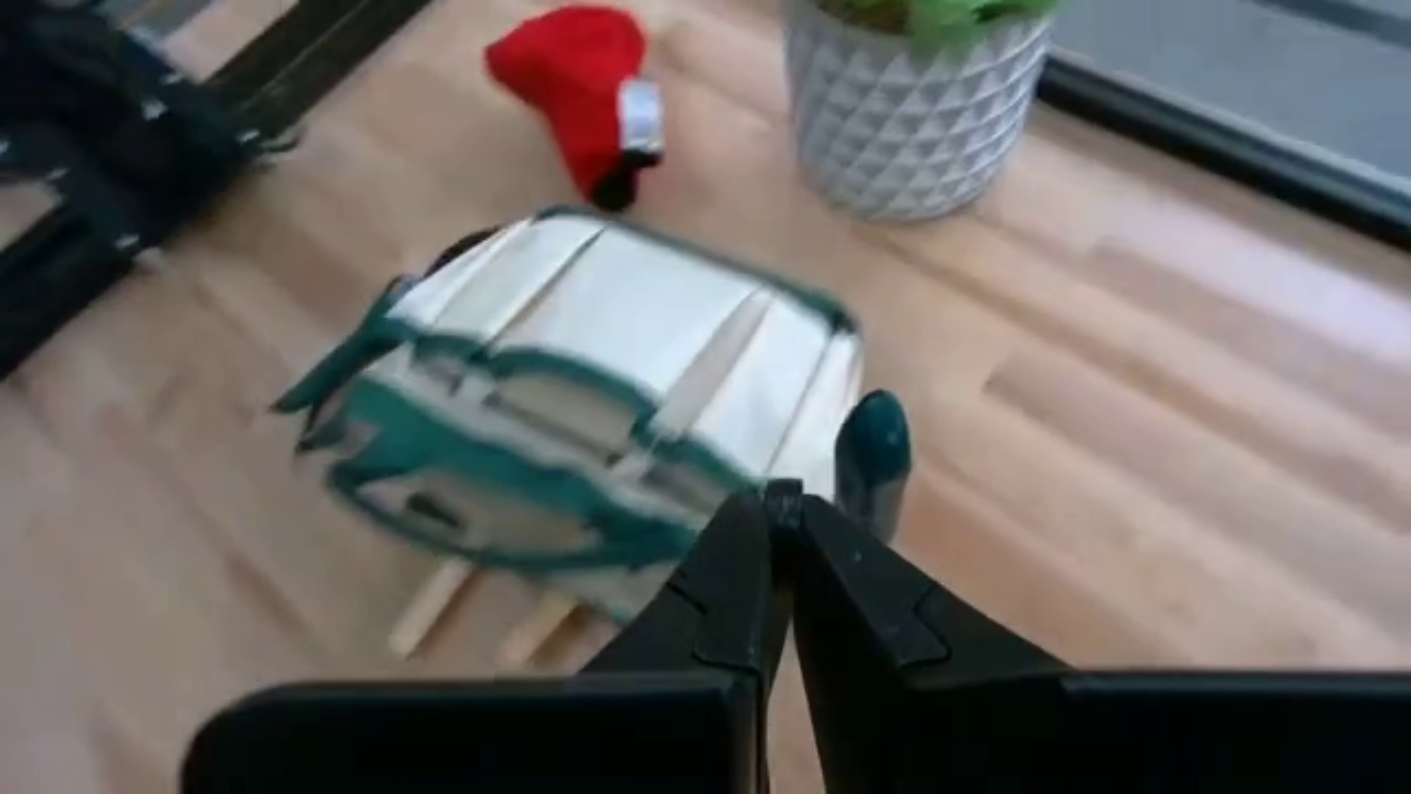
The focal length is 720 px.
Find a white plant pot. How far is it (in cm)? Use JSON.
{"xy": [909, 113], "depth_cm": 33.6}
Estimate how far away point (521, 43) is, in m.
0.433
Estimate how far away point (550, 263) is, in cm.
31.0
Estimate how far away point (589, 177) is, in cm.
42.9
